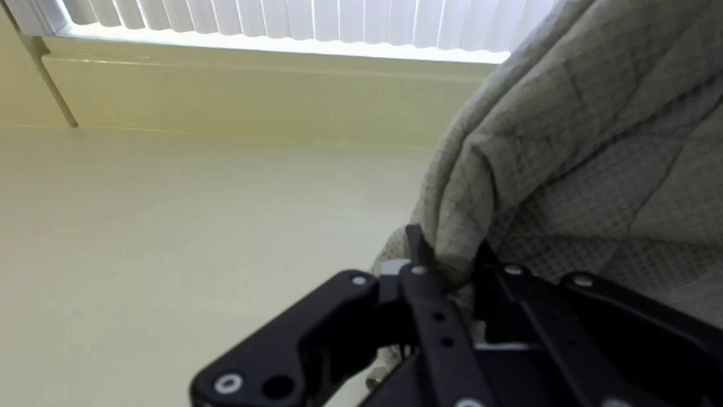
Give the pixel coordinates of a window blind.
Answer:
(316, 23)

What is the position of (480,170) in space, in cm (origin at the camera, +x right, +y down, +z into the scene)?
(3.6, -1.1, 13.0)

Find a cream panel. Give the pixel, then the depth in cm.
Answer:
(197, 226), 33.7 cm

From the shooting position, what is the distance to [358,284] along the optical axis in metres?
0.12

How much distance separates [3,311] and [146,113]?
0.21m

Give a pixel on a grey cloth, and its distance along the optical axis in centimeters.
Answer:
(599, 142), 13.7 centimeters

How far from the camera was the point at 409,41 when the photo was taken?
0.35m

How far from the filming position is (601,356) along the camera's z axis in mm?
82

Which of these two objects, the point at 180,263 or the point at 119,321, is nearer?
the point at 119,321

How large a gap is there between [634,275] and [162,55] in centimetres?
38.3

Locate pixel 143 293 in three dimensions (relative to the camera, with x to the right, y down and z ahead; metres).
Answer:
(-0.156, 0.062, 0.292)

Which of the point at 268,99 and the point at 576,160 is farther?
the point at 268,99

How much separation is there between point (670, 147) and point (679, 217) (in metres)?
0.03

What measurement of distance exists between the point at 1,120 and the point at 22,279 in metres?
0.22

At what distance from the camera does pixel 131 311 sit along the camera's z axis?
0.924 feet

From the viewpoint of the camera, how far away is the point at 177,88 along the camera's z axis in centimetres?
38.6

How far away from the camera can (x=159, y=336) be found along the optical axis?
269 mm

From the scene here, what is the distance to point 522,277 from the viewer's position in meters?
0.12

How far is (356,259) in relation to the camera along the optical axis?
31.8 cm

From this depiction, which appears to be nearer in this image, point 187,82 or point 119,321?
point 119,321
